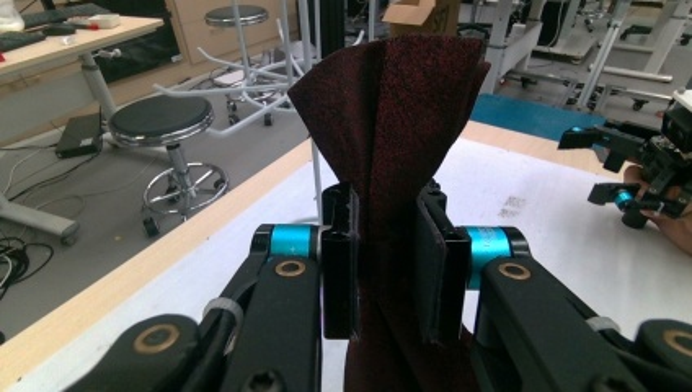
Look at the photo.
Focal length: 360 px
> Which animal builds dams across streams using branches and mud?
A beaver
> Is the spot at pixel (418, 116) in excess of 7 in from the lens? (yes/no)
no
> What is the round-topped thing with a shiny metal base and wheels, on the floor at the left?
A rolling stool
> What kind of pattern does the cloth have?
Fine dark red and black speckles
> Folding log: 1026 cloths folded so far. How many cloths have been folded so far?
1026 cloths
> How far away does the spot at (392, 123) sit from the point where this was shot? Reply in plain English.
The spot at (392, 123) sits 3.2 in from the camera.
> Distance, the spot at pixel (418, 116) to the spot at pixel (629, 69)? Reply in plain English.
Going straight from the spot at pixel (418, 116) to the spot at pixel (629, 69) covers 140.1 in.
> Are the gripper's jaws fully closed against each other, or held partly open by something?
Held partly open by fabric
